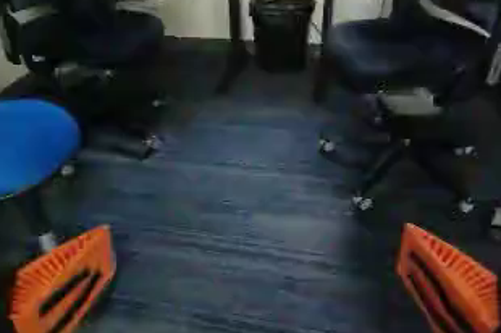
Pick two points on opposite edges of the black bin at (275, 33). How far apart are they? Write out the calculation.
Real size ≈ 31.2 cm
Endpoints: (254, 33), (307, 33)
Apparent size = 307 - 254 = 53 px
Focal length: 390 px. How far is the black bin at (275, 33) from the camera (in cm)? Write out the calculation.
Depth = focal length · real size / apparent size = 390 · 31.2 / 53 = 229.6 cm
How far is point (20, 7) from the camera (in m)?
1.384
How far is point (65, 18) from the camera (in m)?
1.591
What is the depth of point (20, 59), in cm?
141.6
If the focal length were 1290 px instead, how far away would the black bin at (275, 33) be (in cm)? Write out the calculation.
Depth = focal length · real size / apparent size = 1290 · 31.2 / 53 = 759.4 cm
